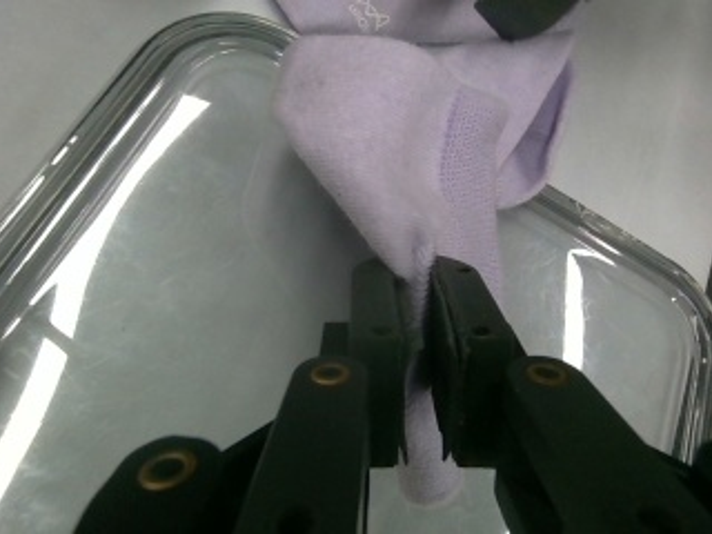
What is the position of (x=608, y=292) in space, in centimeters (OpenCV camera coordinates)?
(8.3, 0.8, 15.7)

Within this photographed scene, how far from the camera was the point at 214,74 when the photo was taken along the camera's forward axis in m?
0.135

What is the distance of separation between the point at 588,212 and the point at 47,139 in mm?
159

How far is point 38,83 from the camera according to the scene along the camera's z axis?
122 mm

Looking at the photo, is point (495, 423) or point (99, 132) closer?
point (495, 423)

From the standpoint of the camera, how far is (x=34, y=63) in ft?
0.404

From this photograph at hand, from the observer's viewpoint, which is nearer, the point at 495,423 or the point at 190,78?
the point at 495,423

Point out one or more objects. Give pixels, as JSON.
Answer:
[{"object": "sock", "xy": [394, 123]}]

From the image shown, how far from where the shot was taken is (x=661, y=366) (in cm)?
15.6

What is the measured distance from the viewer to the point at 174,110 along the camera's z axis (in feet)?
0.426

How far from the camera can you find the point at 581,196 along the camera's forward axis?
164 millimetres

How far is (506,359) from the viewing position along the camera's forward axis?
0.069 meters

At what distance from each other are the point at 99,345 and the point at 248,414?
0.038m

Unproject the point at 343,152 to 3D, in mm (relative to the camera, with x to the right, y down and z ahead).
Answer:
(-2, -19, 81)

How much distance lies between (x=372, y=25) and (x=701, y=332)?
14.8cm

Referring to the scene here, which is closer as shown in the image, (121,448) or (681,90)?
(121,448)

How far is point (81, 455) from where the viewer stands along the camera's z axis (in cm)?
10.5

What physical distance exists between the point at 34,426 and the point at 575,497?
0.107m
